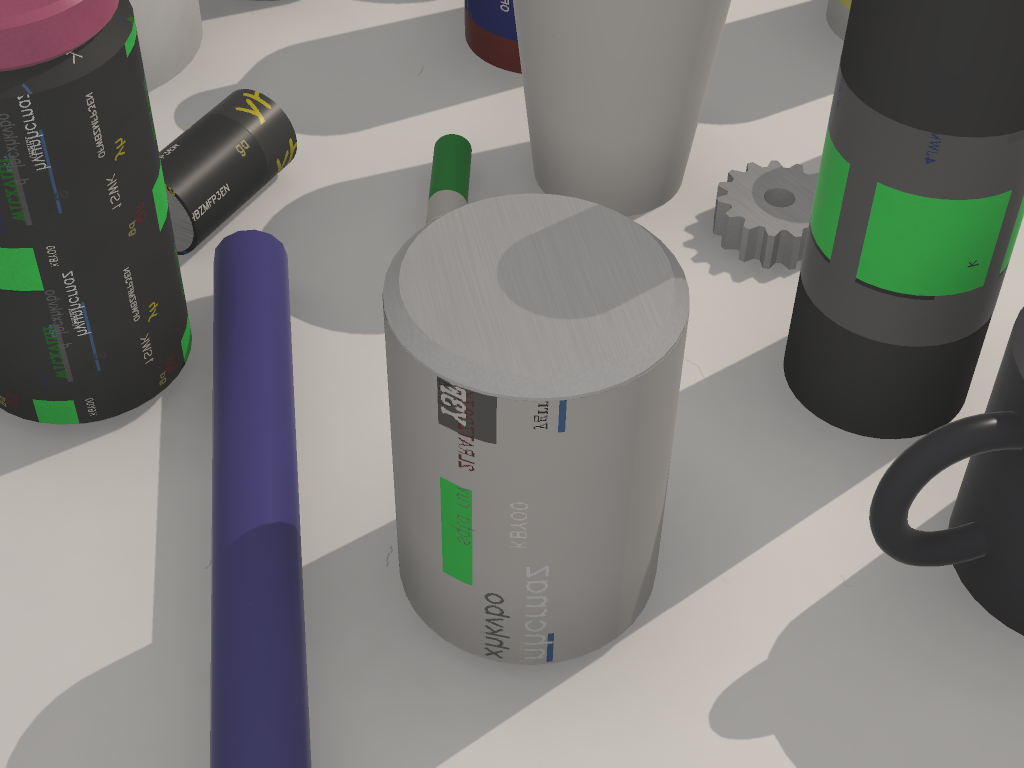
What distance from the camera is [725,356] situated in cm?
50.6

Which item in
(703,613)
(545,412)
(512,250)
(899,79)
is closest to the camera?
(545,412)

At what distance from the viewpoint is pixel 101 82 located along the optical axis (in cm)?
40.3

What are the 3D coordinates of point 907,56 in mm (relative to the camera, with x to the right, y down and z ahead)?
(102, -84, 391)

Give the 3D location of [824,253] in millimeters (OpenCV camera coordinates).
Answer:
(93, -39, 451)

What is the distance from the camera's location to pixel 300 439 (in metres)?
0.477

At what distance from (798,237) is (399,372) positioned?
0.215 metres

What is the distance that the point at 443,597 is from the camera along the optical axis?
15.91 inches

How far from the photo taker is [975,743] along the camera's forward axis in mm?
401

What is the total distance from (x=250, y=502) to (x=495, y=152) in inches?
8.42

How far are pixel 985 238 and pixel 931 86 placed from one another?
0.055 meters

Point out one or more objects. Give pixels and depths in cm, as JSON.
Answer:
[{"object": "battery", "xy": [449, 176], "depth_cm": 55.2}, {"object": "gear", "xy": [765, 213], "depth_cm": 53.8}]

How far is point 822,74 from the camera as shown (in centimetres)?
62.9

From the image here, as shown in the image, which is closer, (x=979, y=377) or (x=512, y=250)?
(x=512, y=250)

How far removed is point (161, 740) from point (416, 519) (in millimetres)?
89

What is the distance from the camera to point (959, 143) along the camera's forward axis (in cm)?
40.1

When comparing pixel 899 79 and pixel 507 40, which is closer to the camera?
pixel 899 79

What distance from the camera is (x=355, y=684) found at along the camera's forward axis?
0.412 meters
